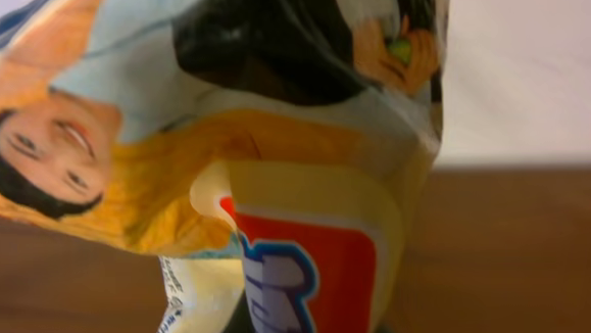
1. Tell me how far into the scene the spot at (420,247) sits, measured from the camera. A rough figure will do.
Around 30 cm.
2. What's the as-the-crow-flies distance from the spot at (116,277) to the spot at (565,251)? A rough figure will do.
Approximately 40 cm.
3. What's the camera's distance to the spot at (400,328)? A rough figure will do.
That's 26 cm.
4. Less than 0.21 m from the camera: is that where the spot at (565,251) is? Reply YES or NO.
NO.
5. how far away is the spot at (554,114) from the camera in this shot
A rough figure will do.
It's about 34 cm away.
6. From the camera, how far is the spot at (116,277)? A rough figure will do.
Maybe 26 cm.
